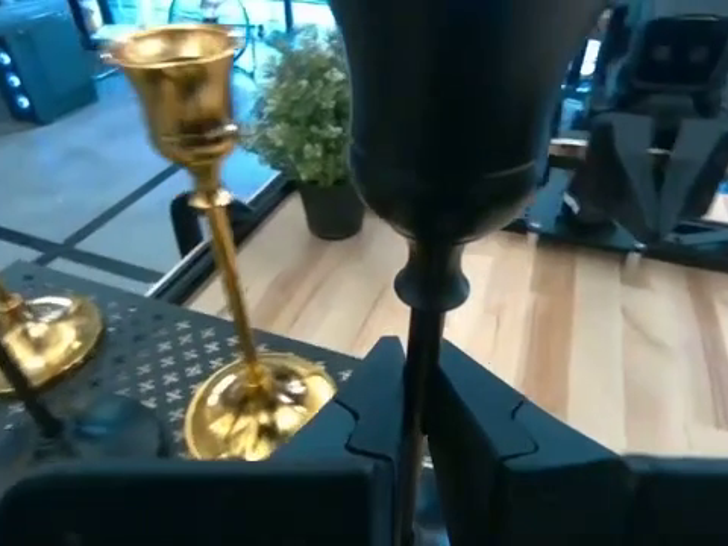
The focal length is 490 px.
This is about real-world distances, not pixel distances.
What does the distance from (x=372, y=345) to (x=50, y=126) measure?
3595 millimetres

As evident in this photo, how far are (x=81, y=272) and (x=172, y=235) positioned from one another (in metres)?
0.393

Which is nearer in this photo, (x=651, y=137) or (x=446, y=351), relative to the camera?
(x=446, y=351)

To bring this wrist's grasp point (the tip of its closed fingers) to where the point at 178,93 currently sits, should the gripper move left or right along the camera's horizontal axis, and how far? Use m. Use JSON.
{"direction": "left", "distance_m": 0.058}

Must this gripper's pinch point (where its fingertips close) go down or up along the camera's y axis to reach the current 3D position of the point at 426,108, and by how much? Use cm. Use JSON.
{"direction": "up", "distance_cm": 4.3}

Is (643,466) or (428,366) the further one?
(428,366)

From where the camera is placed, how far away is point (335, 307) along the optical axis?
0.497 meters

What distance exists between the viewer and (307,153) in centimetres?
45.8

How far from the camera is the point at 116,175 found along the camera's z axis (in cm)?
268.4

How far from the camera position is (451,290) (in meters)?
0.084

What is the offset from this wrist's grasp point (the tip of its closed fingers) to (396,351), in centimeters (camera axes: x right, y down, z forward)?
(-0.5, -0.5, -1.2)

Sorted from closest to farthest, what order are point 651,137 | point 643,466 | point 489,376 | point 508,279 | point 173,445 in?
1. point 643,466
2. point 489,376
3. point 173,445
4. point 651,137
5. point 508,279

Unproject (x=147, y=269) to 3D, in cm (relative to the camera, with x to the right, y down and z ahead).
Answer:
(-88.3, -1.5, 201.8)

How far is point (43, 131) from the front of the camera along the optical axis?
10.361 feet

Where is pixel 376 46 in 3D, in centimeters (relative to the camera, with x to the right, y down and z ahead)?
(0.2, -3.0, 6.5)

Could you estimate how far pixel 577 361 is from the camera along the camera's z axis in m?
0.439

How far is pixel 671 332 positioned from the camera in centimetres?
46.8

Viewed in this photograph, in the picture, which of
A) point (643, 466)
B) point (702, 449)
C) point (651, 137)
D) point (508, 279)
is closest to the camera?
point (643, 466)

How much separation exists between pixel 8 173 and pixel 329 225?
290.5 cm

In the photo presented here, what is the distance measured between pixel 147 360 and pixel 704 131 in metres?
0.338

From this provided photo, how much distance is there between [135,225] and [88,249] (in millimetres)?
235

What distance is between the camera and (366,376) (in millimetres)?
84

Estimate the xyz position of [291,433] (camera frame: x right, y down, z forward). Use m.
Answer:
(-0.032, 0.071, 0.216)

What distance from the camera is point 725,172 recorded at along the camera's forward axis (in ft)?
0.930

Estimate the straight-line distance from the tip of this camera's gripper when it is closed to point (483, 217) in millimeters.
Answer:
45

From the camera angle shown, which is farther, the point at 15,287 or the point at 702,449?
the point at 702,449

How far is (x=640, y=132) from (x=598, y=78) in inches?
1.76
